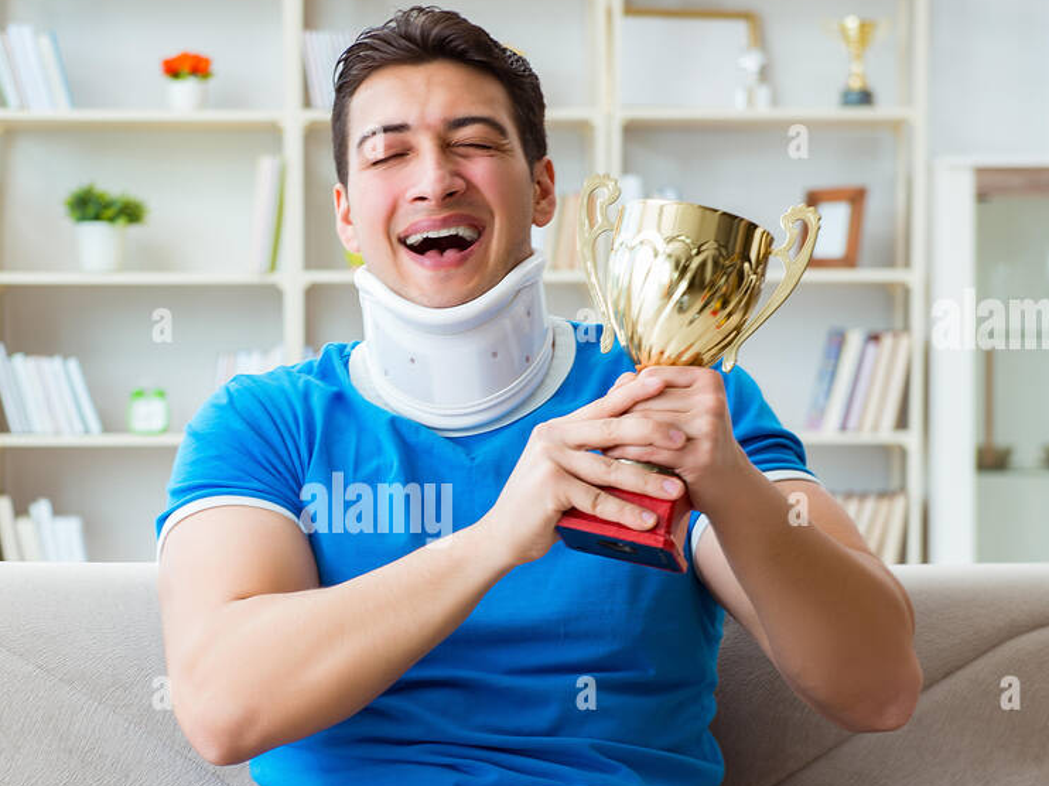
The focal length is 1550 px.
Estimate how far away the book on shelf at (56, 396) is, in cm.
428.5
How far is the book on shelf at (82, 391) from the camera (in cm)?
429.7
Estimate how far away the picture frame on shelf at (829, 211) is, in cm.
431.6
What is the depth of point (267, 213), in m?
4.234
